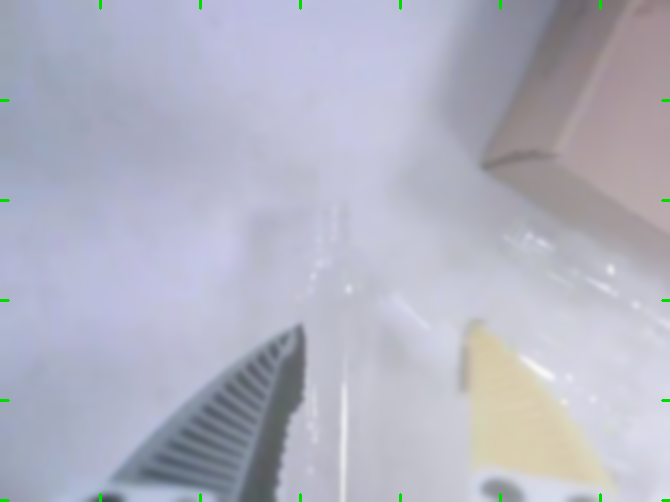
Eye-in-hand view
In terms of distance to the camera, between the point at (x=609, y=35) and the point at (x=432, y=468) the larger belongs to the point at (x=432, y=468).
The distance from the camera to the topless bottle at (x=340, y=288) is 212 millimetres.
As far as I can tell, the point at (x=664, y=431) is 253 millimetres from the camera.
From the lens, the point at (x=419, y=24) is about 210 millimetres away.
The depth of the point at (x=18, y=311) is 189 millimetres.
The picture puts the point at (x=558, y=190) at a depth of 198 millimetres.
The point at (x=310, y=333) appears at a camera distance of 211 millimetres.
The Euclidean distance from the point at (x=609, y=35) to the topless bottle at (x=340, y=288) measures 141 millimetres.
